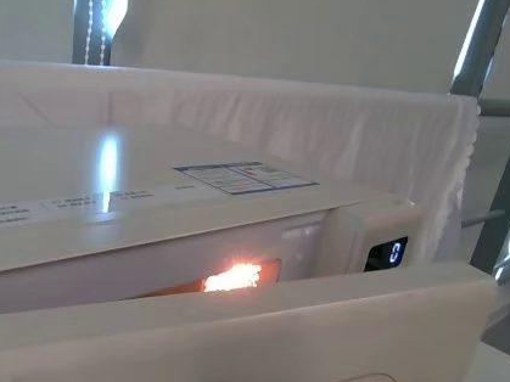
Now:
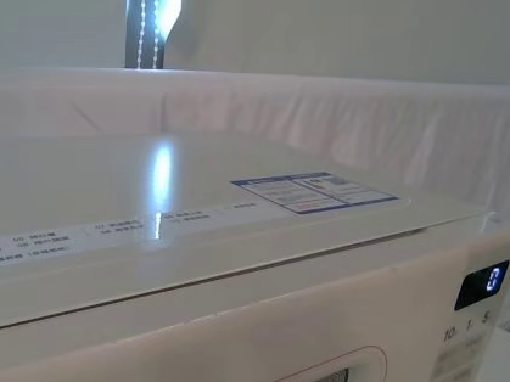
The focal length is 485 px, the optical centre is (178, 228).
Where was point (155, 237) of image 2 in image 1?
[106, 211]
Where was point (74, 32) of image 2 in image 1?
[23, 27]
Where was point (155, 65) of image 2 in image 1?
[102, 61]
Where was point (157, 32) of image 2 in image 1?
[104, 30]
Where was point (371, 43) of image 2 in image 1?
[306, 48]
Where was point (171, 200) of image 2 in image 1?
[118, 182]
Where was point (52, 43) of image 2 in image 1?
[1, 36]
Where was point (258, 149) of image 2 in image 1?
[199, 141]
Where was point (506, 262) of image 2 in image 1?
[405, 238]
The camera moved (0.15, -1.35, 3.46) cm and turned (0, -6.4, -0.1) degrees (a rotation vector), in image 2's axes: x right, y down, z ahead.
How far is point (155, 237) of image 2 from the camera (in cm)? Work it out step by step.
Same point in image 1: (106, 211)
Lens distortion: small
Without the rotation = (106, 211) rotated by (0, 6.4, 0.1) degrees = (161, 211)
Shift in y = 211 - 237 = -26 px
Pixels from centre = 211 - 228 = -17 px
Depth = (focal length * move down - pixels from centre * move ahead) / shift = (485 * (-1.35) - (-17) * 3.46) / (-26) = (-654.75 - (-58.82)) / (-26) = -595.93 / (-26) = 22.9 cm
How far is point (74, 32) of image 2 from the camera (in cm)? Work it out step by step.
Same point in image 1: (23, 27)
Lens distortion: small
Without the rotation = (23, 27) rotated by (0, 6.4, 0.1) degrees = (81, 33)
Shift in x = 81 - 74 = 7 px, too small to triangulate
Depth by eye ≈ 66.2 cm
